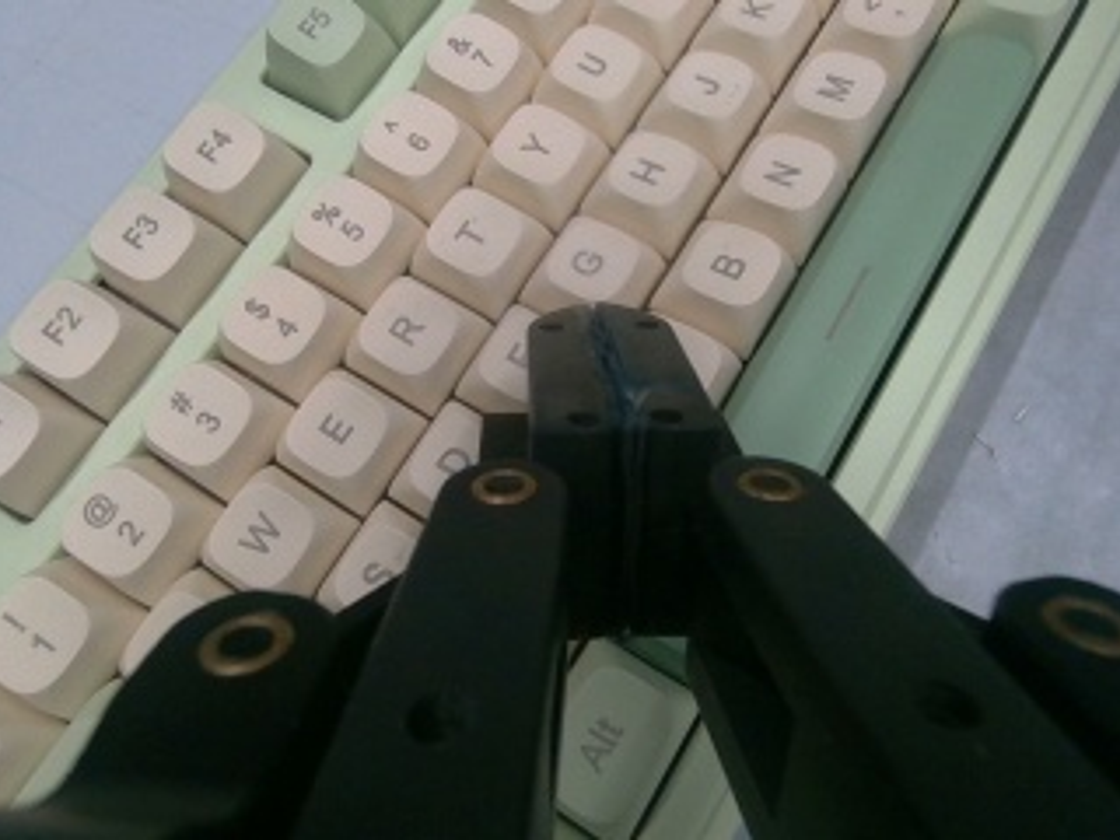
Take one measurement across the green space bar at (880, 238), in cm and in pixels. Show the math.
Real span ≈ 1.7 cm
Edge pixels: (837, 215), (936, 268)
Apparent span = √((936 - 837)² + (268 - 215)²) = 112 px
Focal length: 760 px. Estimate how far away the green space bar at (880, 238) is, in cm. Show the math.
Distance from the camera = focal length · real span / apparent span = 760 · 1.7 / 112 = 11.5 cm
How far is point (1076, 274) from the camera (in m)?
0.14
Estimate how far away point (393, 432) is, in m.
0.12
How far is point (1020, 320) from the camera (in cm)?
13.8
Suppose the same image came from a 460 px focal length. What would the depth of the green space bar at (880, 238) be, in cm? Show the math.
Distance from the camera = focal length · real span / apparent span = 460 · 1.7 / 112 = 7.0 cm
